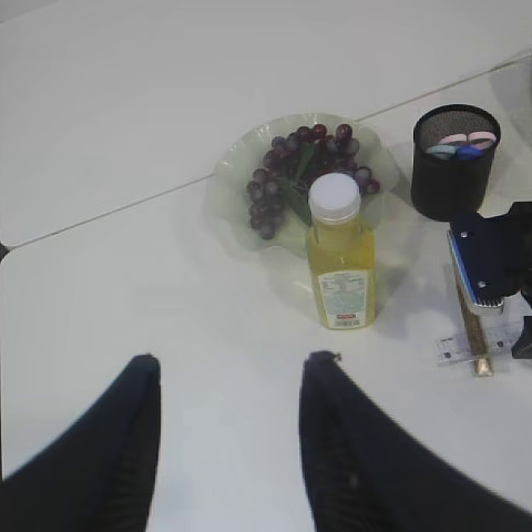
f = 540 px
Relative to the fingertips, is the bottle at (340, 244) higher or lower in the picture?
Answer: higher
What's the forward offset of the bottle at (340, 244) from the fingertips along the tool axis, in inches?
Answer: 12.9
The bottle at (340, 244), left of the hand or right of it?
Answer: right
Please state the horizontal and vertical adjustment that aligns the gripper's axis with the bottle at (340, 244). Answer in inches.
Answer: right: 3.8; down: 3.5
